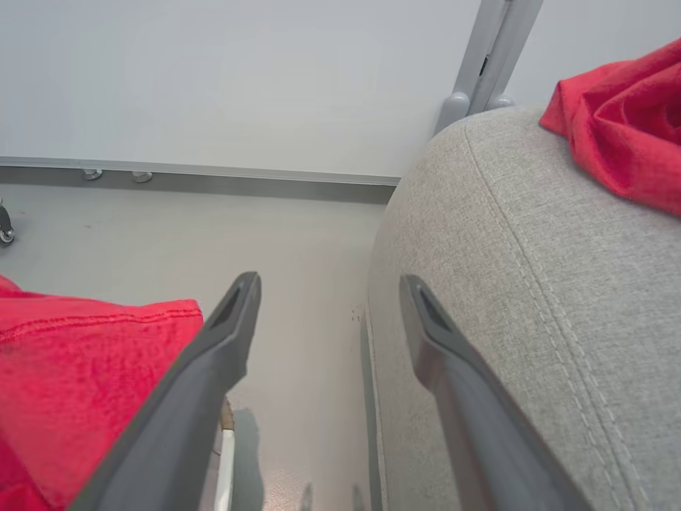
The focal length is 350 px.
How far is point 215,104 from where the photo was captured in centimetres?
52.4

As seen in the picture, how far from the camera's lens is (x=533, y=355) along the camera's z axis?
6.23 inches

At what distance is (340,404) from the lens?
15.78 inches

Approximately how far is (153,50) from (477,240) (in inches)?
20.20

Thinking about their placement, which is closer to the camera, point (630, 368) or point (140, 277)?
point (630, 368)

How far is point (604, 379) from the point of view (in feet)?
0.460

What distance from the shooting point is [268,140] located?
570 mm

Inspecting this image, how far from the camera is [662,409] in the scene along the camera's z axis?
0.421 ft

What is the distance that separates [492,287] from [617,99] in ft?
0.402

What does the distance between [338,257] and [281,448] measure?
0.286 metres

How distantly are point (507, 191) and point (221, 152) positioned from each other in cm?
49.7

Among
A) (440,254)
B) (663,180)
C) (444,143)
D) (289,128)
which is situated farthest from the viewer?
(289,128)

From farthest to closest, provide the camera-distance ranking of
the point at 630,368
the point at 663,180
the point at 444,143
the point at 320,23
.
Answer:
the point at 320,23
the point at 444,143
the point at 663,180
the point at 630,368

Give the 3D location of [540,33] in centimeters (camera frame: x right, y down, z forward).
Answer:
(26.9, -29.8, 47.4)

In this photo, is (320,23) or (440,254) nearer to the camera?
(440,254)

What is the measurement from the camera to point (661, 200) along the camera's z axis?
0.578 ft

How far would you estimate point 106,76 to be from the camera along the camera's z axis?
485 mm

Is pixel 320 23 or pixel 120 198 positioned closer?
pixel 320 23

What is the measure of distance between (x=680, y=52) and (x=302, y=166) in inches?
19.40

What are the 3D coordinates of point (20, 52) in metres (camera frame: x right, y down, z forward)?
(-0.463, -0.296, 0.452)

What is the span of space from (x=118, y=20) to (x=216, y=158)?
0.230m

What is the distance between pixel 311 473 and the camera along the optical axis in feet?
1.148

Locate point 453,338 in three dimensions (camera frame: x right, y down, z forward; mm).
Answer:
(27, 20, 86)
